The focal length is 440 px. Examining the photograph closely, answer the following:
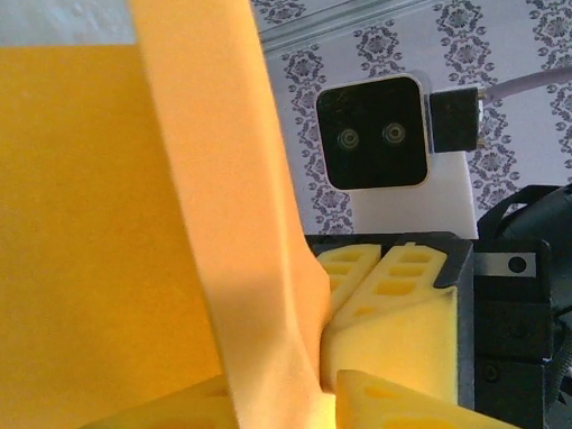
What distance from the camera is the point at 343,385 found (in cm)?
8.0

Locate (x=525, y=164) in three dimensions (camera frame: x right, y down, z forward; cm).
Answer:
(37.1, -7.7, 67.3)

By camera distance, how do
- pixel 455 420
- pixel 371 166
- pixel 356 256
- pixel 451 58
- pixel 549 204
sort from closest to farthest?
pixel 455 420
pixel 356 256
pixel 371 166
pixel 549 204
pixel 451 58

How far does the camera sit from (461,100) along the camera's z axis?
0.526 ft

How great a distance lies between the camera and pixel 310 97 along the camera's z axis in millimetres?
783

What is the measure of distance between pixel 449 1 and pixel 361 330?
0.765 metres

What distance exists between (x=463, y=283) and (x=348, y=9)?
71.9 cm

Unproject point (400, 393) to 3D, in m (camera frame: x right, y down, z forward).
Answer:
(0.020, 0.032, 0.076)

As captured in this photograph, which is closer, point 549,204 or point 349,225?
point 549,204

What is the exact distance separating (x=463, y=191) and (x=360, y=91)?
0.056 metres

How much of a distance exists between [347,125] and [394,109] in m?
0.019

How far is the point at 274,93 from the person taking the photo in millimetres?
802

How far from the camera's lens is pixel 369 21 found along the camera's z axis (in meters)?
0.750

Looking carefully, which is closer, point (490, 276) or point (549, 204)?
point (490, 276)

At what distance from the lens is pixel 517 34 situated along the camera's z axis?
2.248 feet

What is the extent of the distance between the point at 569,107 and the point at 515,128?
0.262 ft

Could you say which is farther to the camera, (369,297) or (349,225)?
(349,225)

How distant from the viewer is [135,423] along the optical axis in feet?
0.219

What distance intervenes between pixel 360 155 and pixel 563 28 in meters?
0.678

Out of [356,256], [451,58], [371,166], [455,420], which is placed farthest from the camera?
[451,58]

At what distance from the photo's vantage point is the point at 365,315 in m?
0.103

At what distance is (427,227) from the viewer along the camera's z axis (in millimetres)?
181

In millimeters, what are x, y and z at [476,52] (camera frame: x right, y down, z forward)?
(305, -259, 703)
